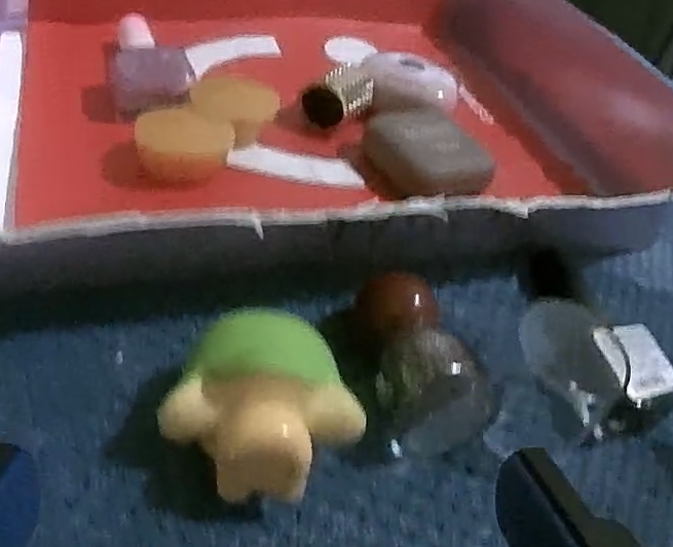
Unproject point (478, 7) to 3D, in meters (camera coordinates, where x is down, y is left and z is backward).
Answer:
(-0.172, -0.096, -0.382)

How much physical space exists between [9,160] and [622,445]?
24.4 centimetres

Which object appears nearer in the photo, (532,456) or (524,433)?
(532,456)

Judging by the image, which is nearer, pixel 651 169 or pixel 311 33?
pixel 651 169

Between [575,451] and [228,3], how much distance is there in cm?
29.0

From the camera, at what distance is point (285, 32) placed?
0.348 meters

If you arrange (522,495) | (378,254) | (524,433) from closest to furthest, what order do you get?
(522,495) → (524,433) → (378,254)

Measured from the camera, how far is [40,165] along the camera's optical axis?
21.9 centimetres

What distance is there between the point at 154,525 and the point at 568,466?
12.3 centimetres

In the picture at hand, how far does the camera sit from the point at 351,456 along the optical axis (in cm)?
16.7

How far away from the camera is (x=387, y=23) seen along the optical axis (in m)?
0.381

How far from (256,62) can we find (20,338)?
20.6 cm

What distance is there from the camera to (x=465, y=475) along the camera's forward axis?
171mm

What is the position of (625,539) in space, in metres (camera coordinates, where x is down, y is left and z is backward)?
(0.039, -0.045, -0.083)

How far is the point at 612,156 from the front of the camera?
0.302 meters

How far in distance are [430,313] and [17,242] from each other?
114 millimetres

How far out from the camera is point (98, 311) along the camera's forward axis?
0.589 ft

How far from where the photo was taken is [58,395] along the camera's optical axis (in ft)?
0.512

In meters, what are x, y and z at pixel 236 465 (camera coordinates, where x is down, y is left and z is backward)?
(0.042, 0.021, -0.133)

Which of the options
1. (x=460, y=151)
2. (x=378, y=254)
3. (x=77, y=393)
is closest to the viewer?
(x=77, y=393)

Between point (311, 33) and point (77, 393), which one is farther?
point (311, 33)

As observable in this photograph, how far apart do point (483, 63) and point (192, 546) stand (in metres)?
0.337

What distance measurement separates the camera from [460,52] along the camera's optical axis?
1.252 feet
